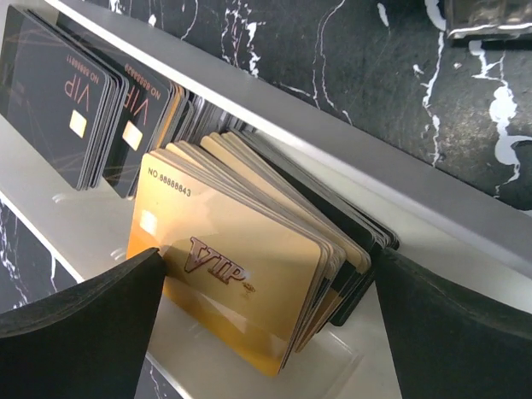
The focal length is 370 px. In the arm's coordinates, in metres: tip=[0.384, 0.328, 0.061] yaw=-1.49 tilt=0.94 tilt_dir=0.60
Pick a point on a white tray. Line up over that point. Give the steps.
White tray: at (340, 376)
Going straight down, the gripper lands at: (254, 252)
Gap right in the picture: about 0.026 m
Gap up in the picture: about -0.058 m
Picture right, in the arm's axes = (cos(yaw), sin(yaw)) = (cos(-1.49), sin(-1.49)) = (0.081, -0.997)
Picture up, in the arm's axes = (-sin(yaw), cos(yaw)) = (0.997, 0.081)
Move = gap right * picture right + gap up * picture up = 0.026 * (0.081, -0.997) + (-0.058) * (0.997, 0.081) = (-0.056, -0.031) m
New position = tip + move = (0.384, 0.328) + (-0.056, -0.031) = (0.328, 0.297) m
Distance to move = sqrt((-0.056)^2 + (-0.031)^2) = 0.064 m
Already lined up (within 0.02 m)? 0.064 >= 0.02, so no
